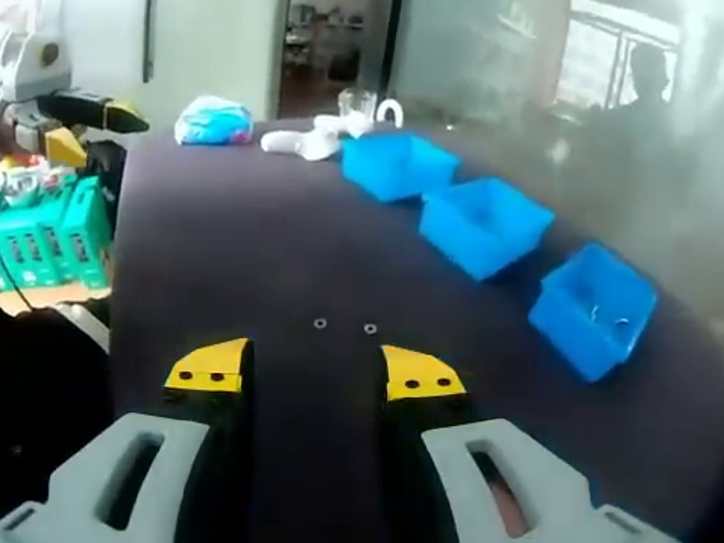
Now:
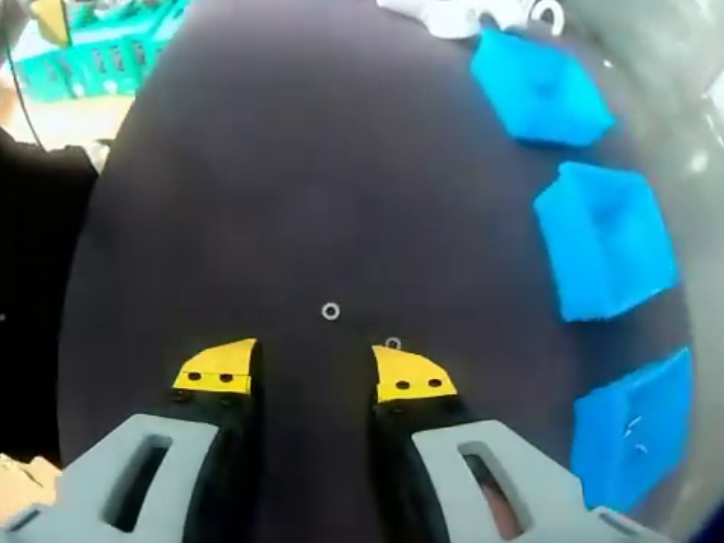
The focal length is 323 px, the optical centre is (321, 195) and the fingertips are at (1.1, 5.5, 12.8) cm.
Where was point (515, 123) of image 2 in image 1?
[383, 192]
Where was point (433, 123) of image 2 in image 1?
[330, 212]
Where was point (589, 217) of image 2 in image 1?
[465, 217]
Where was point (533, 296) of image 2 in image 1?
[446, 278]
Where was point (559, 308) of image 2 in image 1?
[469, 276]
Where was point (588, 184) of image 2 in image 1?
[453, 199]
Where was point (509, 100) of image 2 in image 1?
[374, 179]
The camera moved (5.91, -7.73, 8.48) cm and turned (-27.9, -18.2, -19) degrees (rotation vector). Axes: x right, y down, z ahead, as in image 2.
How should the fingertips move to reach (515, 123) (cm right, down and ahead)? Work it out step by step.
In image 1: (383, 192)
Lens distortion: too large to triangulate
Depth ≈ 26.4 cm
Right of the camera ≈ 18.5 cm
Down from the camera ≈ -6.9 cm
From the fingertips = (right, down, depth) − fingertips = (18.5, -6.9, 26.4) − (1.1, 5.5, 12.8) = (17.4, -12.4, 13.6) cm
If I closed now, would that point be between the fingertips? no
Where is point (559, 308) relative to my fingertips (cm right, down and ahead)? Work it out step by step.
In image 1: (469, 276)
Lens distortion: too large to triangulate
Depth ≈ 18.7 cm
Right of the camera ≈ 18.3 cm
Down from the camera ≈ 8.7 cm
From the fingertips = (right, down, depth) − fingertips = (18.3, 8.7, 18.7) − (1.1, 5.5, 12.8) = (17.2, 3.2, 5.9) cm
If I closed now, would that point be between the fingertips? no
